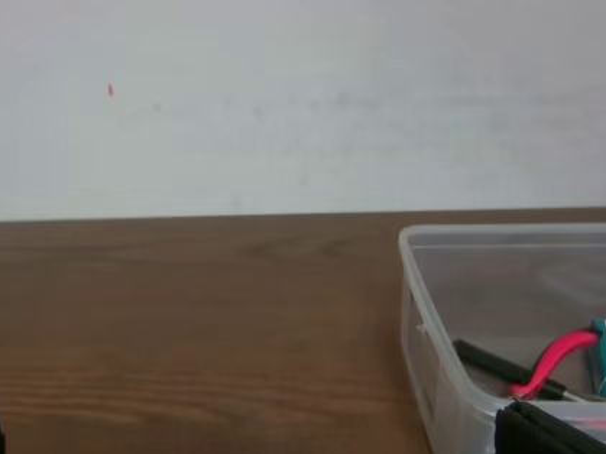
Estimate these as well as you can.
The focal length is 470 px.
- How far left or right of the fingertips is the container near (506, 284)?
- 201 millimetres to the right
- How far forward of the tool tip is the container, along the tool axis?
- 274 millimetres
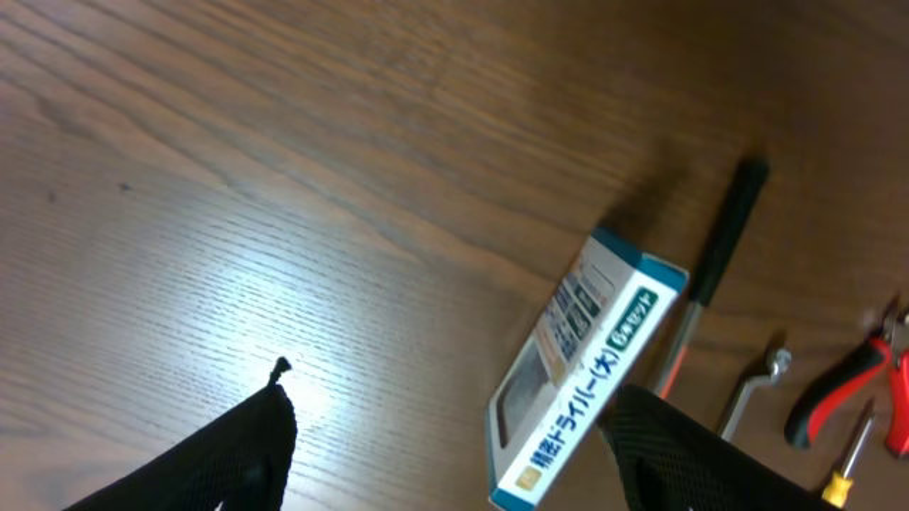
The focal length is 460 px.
- How far left or right of the fingertips is the blue-and-white box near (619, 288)?
- 68 millimetres to the right
- How far forward of the tool tip is the thin metal wrench, along the tool axis?
- 149 millimetres
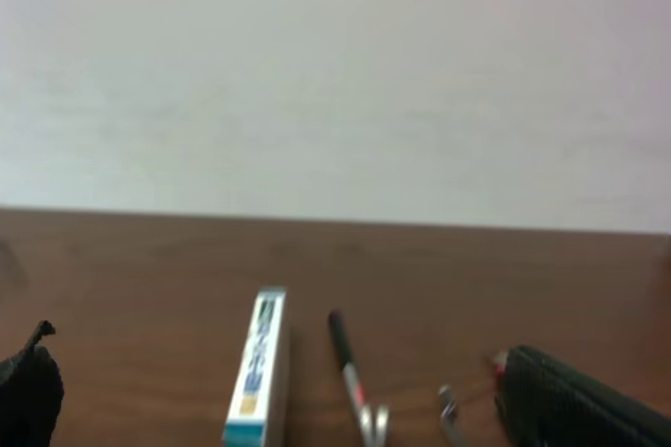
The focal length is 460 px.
- How far left or right of the fingertips is the blue-and-white box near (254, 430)?
- 11 millimetres to the left
- How far forward of the tool tip is the blue-and-white box, along the tool axis?
- 92 millimetres
